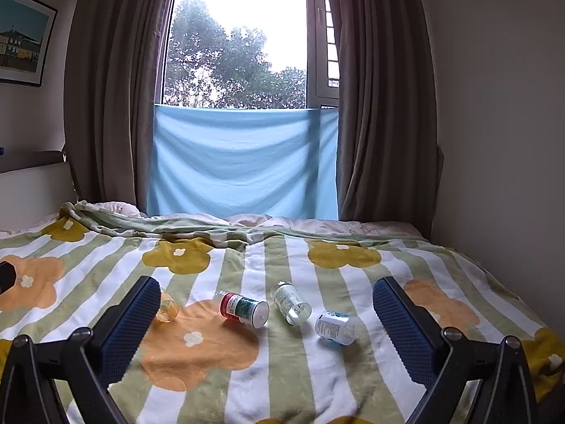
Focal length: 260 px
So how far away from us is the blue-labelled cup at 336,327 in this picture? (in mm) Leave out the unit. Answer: 441
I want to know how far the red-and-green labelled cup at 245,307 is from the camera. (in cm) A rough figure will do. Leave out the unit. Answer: 50
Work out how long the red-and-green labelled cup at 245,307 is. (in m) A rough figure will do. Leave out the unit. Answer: 0.11
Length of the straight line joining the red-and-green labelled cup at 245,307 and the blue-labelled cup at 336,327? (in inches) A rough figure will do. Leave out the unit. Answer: 7
